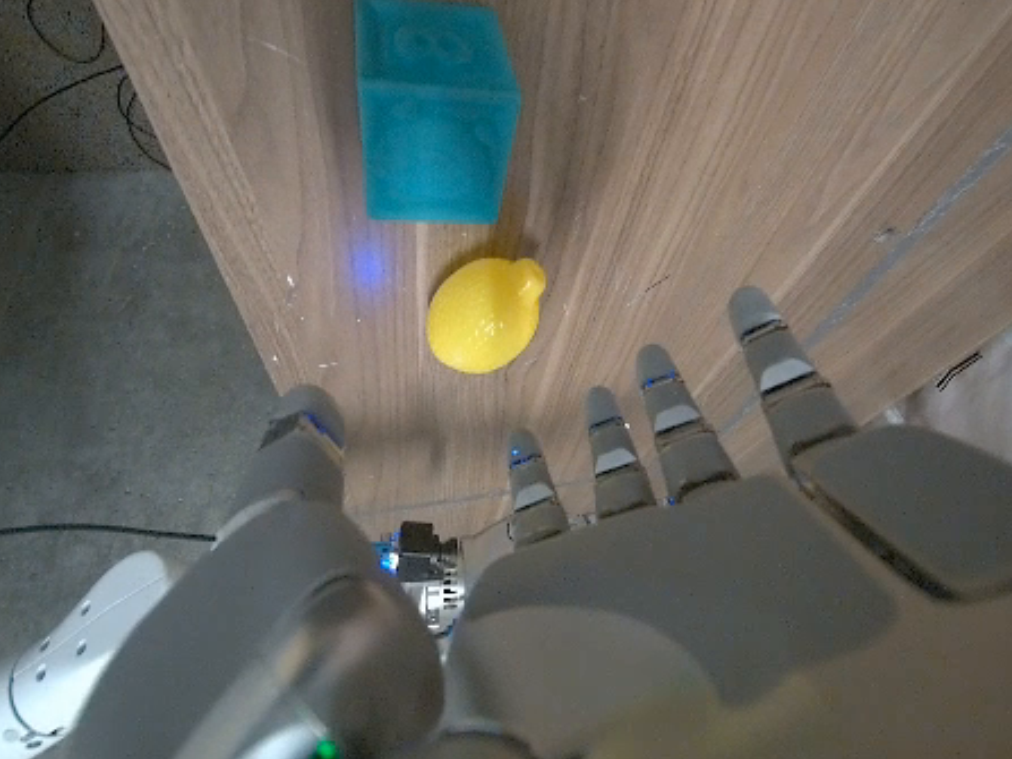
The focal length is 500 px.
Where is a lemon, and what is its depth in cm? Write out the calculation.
Location: (483, 320)
Edges: (429, 316), (537, 316)
Span in the image = 537 - 429 = 108 px
True span ≈ 6.5 cm
Depth = focal length * true span / span in the image = 500 * 6.5 / 108 = 30.1 cm
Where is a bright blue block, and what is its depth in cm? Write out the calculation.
Location: (431, 62)
Edges: (361, 109), (517, 109)
Span in the image = 517 - 361 = 156 px
True span ≈ 5.3 cm
Depth = focal length * true span / span in the image = 500 * 5.3 / 156 = 17.0 cm
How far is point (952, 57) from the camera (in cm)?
25.8
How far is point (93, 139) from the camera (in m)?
1.089
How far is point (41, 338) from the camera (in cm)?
96.1
